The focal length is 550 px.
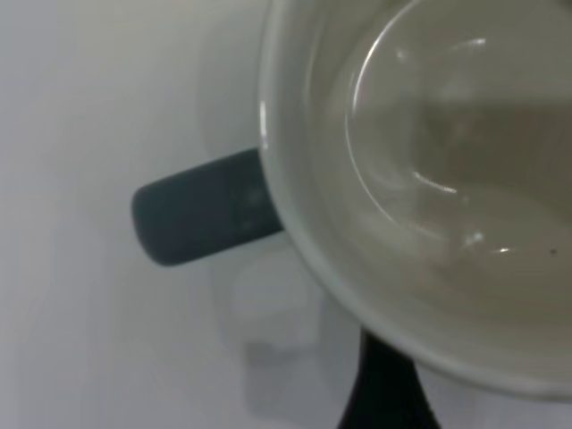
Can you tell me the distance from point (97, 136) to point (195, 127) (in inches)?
1.53

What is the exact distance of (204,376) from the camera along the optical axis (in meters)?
0.210

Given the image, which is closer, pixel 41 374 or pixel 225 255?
pixel 225 255

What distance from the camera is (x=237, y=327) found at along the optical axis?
0.204 meters

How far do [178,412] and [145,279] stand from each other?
0.054 m

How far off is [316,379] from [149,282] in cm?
7.2

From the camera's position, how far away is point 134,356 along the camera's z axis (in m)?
0.216

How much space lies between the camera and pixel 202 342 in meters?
0.208

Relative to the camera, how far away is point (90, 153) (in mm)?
207

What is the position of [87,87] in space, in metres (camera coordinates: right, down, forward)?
(-0.076, -0.050, 0.204)

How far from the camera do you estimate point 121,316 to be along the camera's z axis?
0.215 m

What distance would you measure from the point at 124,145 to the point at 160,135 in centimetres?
1.5

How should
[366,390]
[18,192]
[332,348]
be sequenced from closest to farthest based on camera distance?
[366,390] < [332,348] < [18,192]

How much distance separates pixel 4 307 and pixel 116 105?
0.316ft

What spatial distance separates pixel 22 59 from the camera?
20.9cm

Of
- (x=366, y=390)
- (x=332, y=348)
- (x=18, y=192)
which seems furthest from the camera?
(x=18, y=192)

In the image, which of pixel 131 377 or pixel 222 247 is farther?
pixel 131 377

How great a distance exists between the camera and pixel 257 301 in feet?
0.660

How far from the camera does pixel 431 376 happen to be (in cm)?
18.9

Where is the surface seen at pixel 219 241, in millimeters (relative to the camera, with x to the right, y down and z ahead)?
(-26, 7, 197)

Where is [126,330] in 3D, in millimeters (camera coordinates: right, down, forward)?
(-65, 43, 215)

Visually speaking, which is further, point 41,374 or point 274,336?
point 41,374

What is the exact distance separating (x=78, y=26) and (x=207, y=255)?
0.096m
